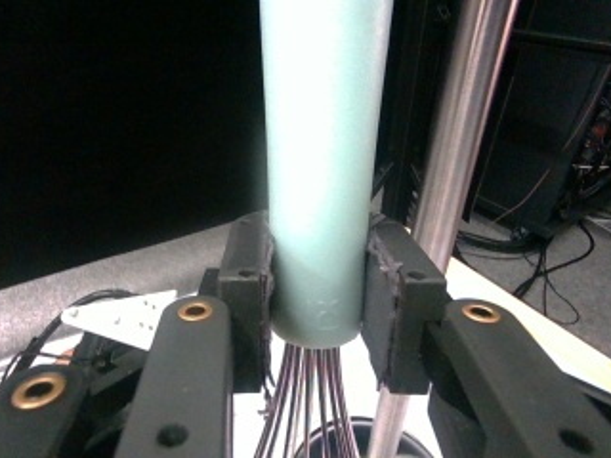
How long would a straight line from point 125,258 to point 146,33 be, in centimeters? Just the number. 77.5
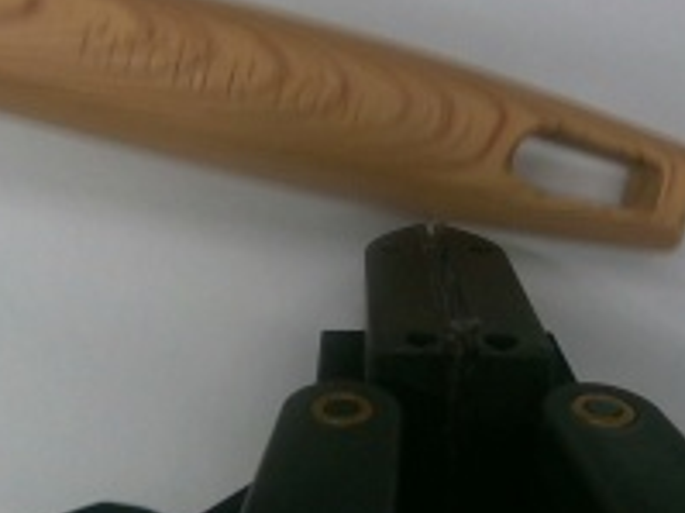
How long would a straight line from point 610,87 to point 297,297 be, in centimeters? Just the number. 6.2
